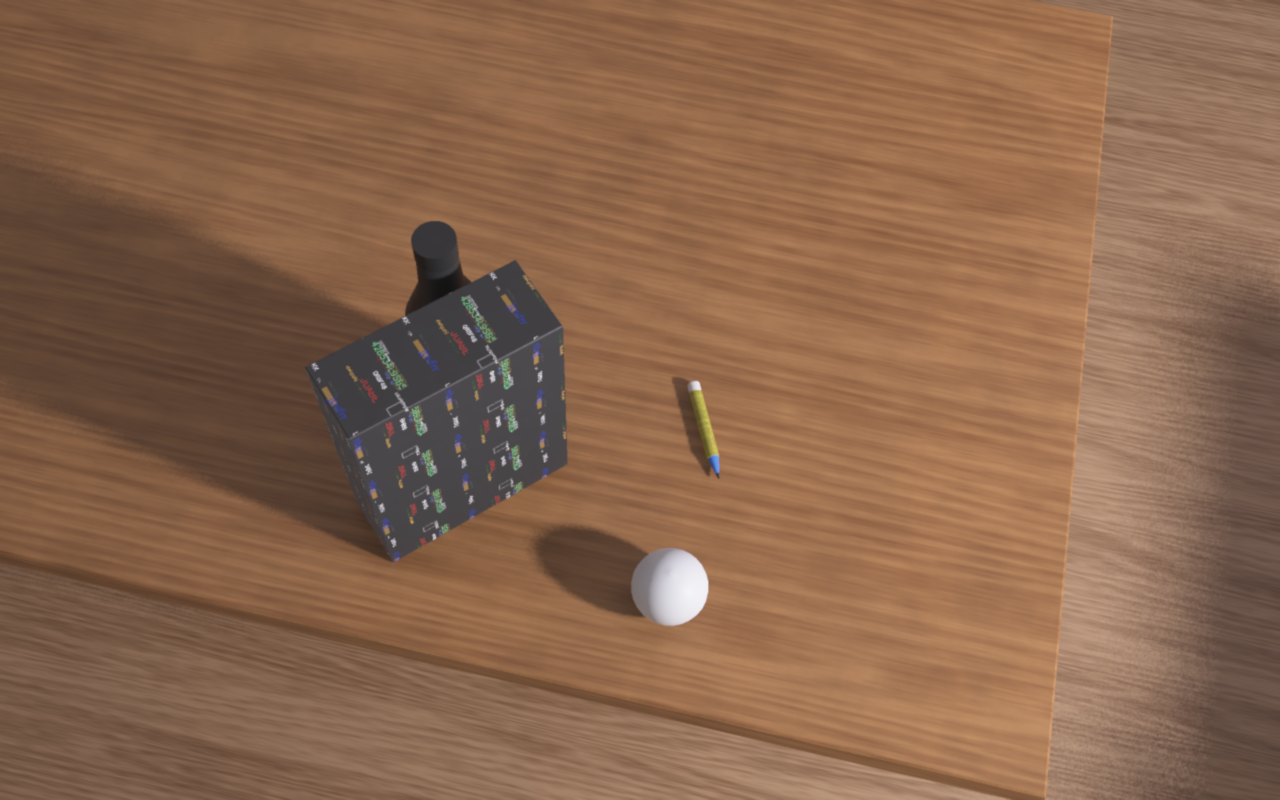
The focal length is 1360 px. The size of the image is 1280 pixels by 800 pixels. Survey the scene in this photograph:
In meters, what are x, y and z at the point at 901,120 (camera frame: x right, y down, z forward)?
(0.240, -0.257, 1.251)

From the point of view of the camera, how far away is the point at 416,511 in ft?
3.237

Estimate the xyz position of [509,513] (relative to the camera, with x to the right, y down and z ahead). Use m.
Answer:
(-0.101, 0.088, 1.059)

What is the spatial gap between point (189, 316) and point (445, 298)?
34.1 centimetres

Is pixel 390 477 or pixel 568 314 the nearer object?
pixel 390 477

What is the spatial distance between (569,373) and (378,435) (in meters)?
0.280

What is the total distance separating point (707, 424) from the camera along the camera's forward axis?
1.089 m

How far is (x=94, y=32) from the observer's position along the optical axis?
1.267 metres

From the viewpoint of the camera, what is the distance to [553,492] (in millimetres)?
1068

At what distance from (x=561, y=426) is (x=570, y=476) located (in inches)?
2.89

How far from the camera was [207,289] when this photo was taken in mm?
1143

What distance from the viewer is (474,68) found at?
1.262 meters

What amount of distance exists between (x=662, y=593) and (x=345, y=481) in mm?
273

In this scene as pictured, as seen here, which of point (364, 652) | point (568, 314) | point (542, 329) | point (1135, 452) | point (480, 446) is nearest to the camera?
point (542, 329)

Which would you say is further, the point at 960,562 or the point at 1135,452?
the point at 1135,452

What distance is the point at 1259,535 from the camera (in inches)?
69.93

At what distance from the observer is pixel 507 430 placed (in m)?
0.966

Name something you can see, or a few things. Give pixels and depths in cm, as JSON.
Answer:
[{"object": "box", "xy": [448, 408], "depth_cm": 88.8}]
